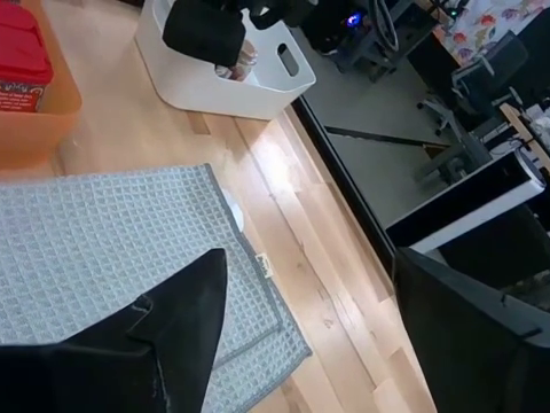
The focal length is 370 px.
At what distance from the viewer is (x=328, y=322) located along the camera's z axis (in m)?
0.383

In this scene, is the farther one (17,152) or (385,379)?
(385,379)

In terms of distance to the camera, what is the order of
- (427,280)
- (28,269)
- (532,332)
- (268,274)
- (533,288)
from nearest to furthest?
(532,332) < (427,280) < (28,269) < (268,274) < (533,288)

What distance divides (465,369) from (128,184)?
295 mm

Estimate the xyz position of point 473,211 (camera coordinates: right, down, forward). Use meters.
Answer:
(0.676, 0.017, 1.250)

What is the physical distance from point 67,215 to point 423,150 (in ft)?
12.164

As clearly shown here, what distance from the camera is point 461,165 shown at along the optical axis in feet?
10.169

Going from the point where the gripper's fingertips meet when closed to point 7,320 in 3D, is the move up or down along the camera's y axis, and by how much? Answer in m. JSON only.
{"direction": "down", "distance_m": 0.049}

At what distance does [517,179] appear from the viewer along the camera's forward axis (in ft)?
3.762

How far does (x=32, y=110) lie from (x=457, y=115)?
4.339 m

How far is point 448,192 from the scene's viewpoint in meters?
1.326

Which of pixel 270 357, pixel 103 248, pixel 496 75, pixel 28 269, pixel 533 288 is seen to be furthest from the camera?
pixel 496 75

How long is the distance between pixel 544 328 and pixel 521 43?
14.230ft

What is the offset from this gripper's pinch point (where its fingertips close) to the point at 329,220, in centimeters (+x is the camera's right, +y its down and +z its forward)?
(5.7, 0.1, 37.1)

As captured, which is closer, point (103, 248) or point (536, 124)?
point (103, 248)

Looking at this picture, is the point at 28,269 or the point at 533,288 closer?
the point at 28,269

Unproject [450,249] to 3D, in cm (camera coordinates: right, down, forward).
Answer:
(120.0, 29.2, 251.6)

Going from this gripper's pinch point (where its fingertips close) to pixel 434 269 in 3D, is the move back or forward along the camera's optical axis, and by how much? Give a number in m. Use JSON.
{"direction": "back", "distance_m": 0.020}

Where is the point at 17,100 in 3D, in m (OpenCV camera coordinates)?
(-0.161, -0.066, 0.236)

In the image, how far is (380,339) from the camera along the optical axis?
419 mm

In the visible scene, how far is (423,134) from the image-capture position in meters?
3.821

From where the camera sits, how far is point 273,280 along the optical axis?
1.210 feet

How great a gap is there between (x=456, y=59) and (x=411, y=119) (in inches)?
32.20

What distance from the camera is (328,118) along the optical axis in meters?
2.688

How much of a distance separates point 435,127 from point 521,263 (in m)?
2.383

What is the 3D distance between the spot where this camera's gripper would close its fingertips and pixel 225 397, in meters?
0.212

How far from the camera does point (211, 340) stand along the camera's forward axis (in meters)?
0.088
